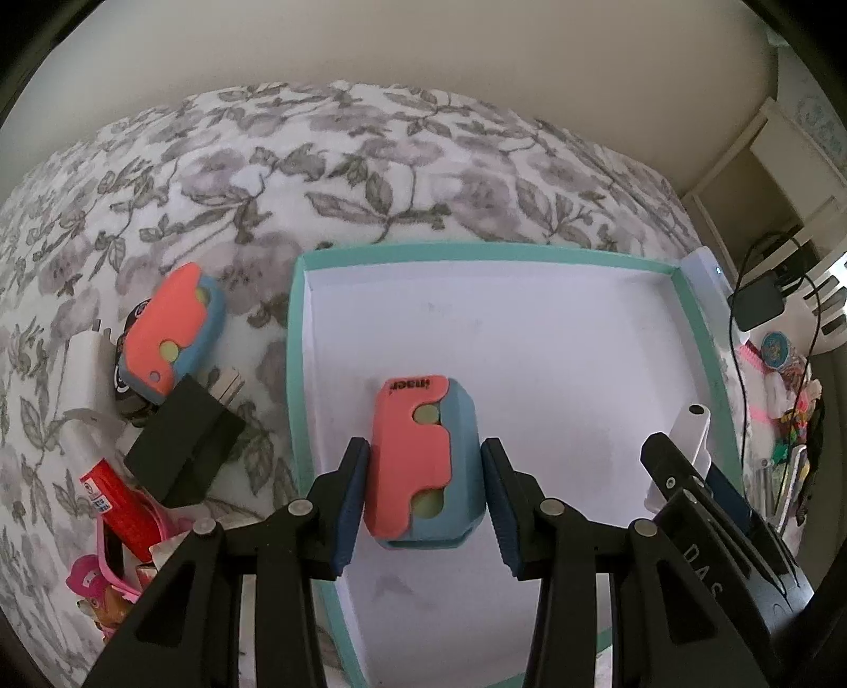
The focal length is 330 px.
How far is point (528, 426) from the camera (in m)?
0.163
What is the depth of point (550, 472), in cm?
15.7
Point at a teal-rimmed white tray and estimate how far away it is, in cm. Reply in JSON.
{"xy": [476, 253], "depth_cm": 16.6}
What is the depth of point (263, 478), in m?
0.134
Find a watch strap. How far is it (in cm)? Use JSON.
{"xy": [688, 429], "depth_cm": 12.0}
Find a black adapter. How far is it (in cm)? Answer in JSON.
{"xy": [182, 445], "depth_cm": 9.8}
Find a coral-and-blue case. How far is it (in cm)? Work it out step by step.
Position in the image: (423, 461)
Edges: (370, 462), (481, 462)
Apparent size = 481 - 370 = 111 px
Real size ~ 3.9 cm
Distance from the camera = focal length * real size / apparent size = 330 * 3.9 / 111 = 11.6 cm
